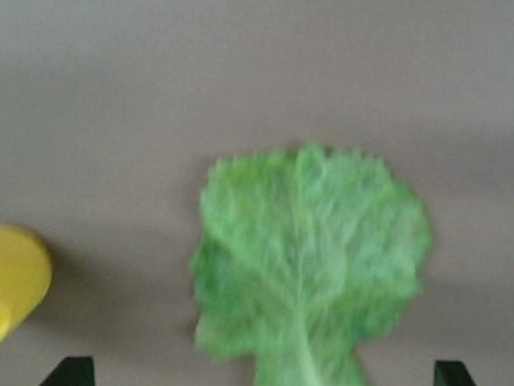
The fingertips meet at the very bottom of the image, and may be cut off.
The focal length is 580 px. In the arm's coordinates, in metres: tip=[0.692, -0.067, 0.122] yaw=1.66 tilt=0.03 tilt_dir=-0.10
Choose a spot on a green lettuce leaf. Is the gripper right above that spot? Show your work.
Green lettuce leaf: at (314, 243)
Where the gripper would land: (283, 256)
Error right in the image ≈ 0.015 m
Error up in the image ≈ 0.006 m
Image right, in the arm's axes = (cos(yaw), sin(yaw)) = (cos(1.66), sin(1.66)) = (-0.089, 0.996)
Image up, in the arm's axes = (-sin(yaw), cos(yaw)) = (-0.996, -0.089)
Move = error right × image right + error up × image up = 0.015 × (-0.089, 0.996) + 0.006 × (-0.996, -0.089) = (-0.007, 0.014) m
Goal = tip + move = (0.692, -0.067) + (-0.007, 0.014) = (0.685, -0.053) m
Distance to move = √((-0.007)² + 0.014²) = 0.016 m
Lined up (within 0.02 m)? 0.016 < 0.02, so yes
